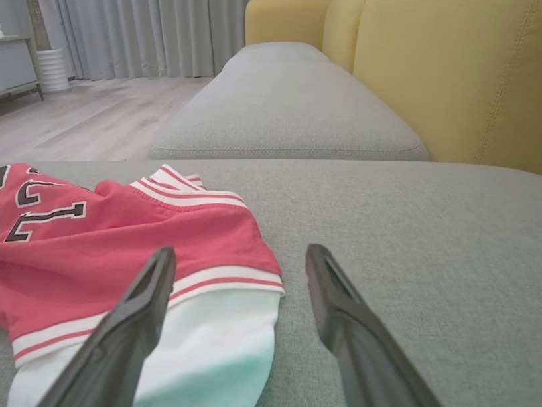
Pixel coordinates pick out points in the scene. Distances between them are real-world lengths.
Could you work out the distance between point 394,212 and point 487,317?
12.5 cm
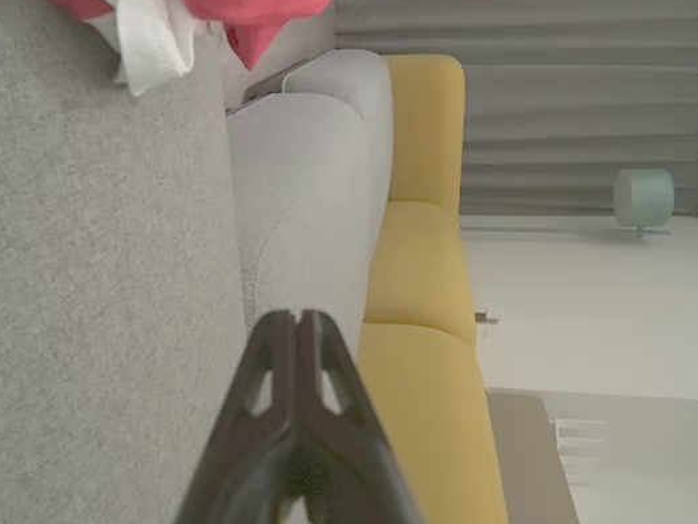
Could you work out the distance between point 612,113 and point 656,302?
102.7 cm
